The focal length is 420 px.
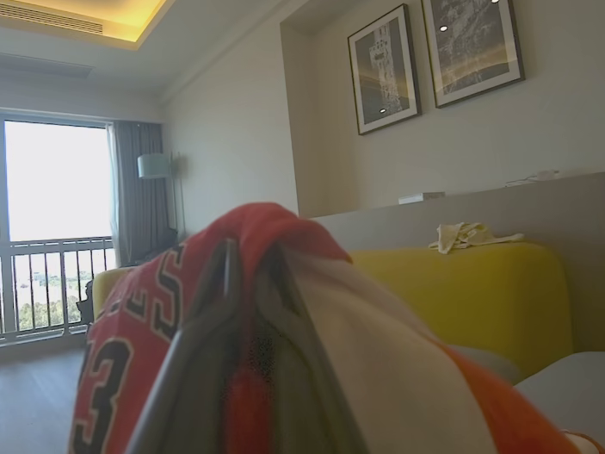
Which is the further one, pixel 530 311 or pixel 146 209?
pixel 146 209

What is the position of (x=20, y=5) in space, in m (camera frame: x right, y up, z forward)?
(-1.724, 1.355, 2.307)

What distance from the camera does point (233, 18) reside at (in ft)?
8.628

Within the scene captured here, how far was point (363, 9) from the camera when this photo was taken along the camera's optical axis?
2250mm

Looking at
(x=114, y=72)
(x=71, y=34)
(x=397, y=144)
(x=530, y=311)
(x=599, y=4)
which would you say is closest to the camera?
(x=530, y=311)

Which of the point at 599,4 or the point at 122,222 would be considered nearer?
the point at 599,4

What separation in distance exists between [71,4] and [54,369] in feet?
7.685

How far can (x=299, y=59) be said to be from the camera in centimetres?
247.6

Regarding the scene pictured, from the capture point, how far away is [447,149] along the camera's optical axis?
1.963 metres

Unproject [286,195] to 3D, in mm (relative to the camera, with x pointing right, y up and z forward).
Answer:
(-99, 182, 2446)

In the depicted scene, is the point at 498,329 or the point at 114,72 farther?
the point at 114,72

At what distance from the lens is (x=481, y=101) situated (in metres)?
1.824

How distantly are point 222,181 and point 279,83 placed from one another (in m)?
0.853

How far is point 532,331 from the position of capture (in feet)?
4.165

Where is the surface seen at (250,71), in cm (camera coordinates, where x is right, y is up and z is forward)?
(-34.2, 101.3, 266.1)

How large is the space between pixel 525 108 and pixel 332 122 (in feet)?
3.443

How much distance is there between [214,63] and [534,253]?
96.66 inches

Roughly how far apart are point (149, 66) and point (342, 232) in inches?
84.93

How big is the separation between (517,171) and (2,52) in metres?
3.195

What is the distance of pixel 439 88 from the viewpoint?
6.419 feet

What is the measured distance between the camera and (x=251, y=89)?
265.6 cm

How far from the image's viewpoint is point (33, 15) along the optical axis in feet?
7.722

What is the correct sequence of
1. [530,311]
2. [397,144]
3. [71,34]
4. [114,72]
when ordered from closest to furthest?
[530,311] → [397,144] → [71,34] → [114,72]
